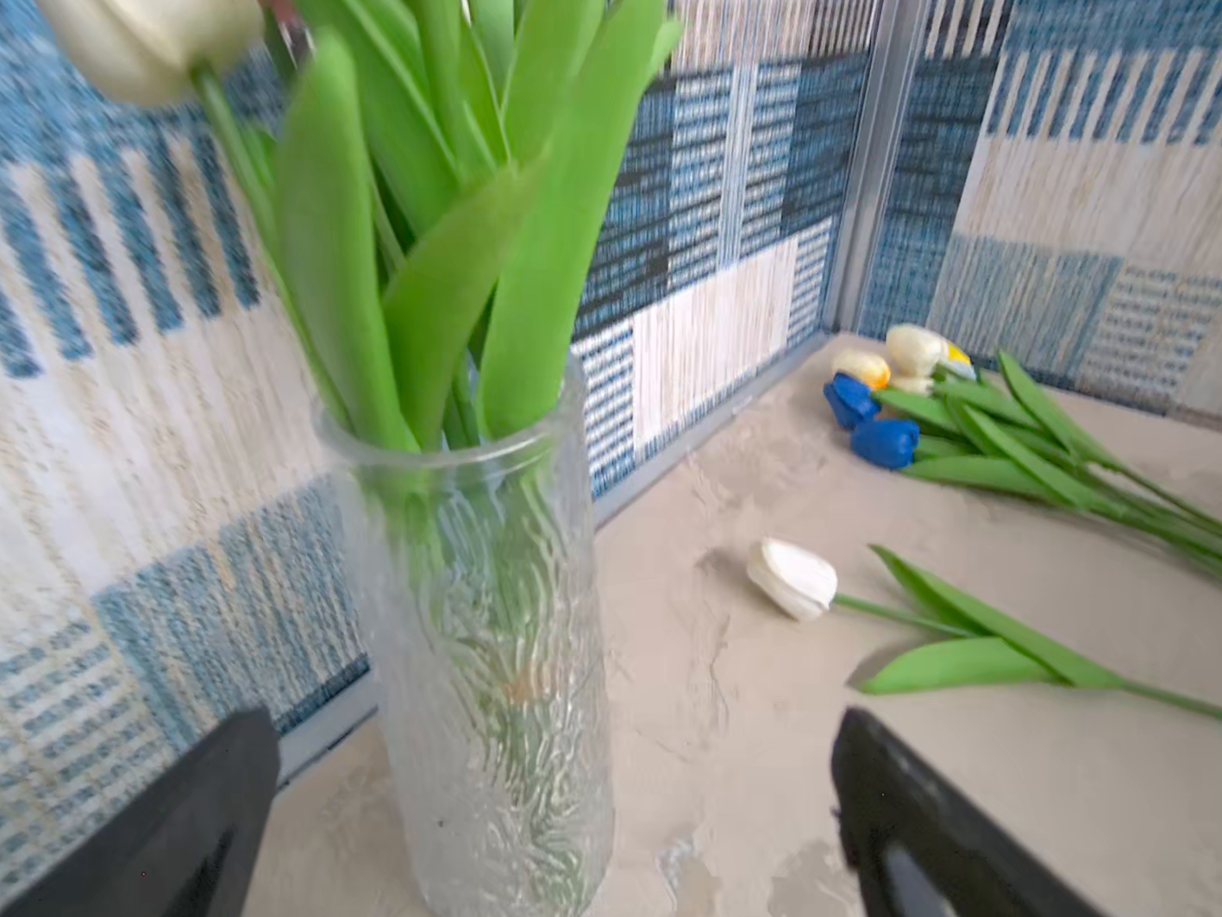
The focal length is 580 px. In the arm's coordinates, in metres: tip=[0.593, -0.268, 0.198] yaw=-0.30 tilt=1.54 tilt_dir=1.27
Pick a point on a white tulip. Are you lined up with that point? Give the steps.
White tulip: at (790, 573)
Spot straight below the gripper: below the image
Error right in the image ≈ 0.122 m
Error up in the image ≈ 0.175 m
Image right, in the arm's axes = (cos(yaw), sin(yaw)) = (cos(-0.30), sin(-0.30)) = (0.955, -0.296)
Image up, in the arm's axes = (-sin(yaw), cos(yaw)) = (0.296, 0.955)
Move = error right × image right + error up × image up = 0.122 × (0.955, -0.296) + 0.175 × (0.296, 0.955) = (0.168, 0.131) m
Goal = tip + move = (0.593, -0.268) + (0.168, 0.131) = (0.761, -0.137) m
Distance to move = √(0.168² + 0.131²) = 0.213 m
Lined up (within 0.02 m)? 0.213 ≥ 0.02, so no
